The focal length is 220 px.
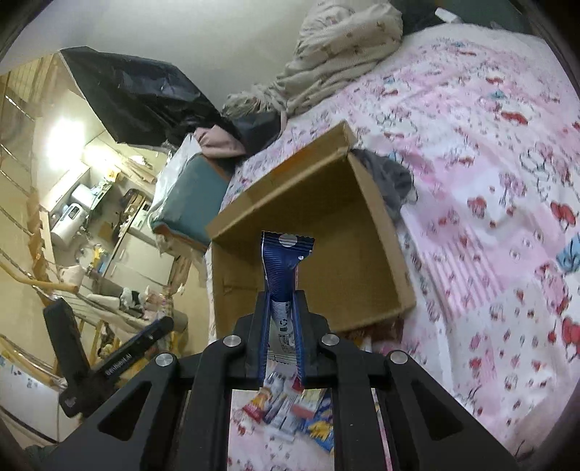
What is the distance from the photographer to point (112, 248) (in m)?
2.377

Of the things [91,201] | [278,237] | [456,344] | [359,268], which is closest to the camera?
[278,237]

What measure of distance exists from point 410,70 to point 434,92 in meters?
0.203

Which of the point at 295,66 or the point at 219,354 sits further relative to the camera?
the point at 295,66

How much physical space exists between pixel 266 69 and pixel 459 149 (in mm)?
1470

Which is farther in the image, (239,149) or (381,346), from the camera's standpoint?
(239,149)

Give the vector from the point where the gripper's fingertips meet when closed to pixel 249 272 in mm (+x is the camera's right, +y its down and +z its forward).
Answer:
(-62, 26, 305)

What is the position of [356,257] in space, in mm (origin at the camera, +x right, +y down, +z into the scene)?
(108, 23, 308)

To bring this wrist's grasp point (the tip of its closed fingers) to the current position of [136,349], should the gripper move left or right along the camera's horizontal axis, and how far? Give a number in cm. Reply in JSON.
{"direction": "left", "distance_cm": 14.2}

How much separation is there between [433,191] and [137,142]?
1.594m

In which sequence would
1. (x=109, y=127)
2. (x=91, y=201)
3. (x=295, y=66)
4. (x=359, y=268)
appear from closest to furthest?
(x=359, y=268), (x=295, y=66), (x=109, y=127), (x=91, y=201)

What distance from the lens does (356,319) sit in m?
0.278

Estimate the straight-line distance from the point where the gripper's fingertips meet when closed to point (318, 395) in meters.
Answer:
0.195

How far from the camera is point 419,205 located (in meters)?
0.283

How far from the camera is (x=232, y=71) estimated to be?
3.989 ft

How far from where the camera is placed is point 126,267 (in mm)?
2200

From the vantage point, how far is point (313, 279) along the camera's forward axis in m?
0.348

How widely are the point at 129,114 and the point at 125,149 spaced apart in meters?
2.218

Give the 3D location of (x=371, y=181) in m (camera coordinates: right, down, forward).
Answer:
(0.117, -0.077, 0.266)

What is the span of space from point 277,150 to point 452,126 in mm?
644

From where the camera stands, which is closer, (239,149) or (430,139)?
(430,139)

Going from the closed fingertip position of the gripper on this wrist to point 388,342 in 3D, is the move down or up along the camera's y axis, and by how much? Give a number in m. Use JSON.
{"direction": "down", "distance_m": 0.089}

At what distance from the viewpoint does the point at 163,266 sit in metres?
2.647

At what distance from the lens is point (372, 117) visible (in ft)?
1.519

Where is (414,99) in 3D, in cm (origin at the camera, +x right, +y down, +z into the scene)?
(31.2, -33.2, 37.5)

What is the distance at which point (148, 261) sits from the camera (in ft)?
8.174

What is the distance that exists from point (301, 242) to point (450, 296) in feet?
0.680
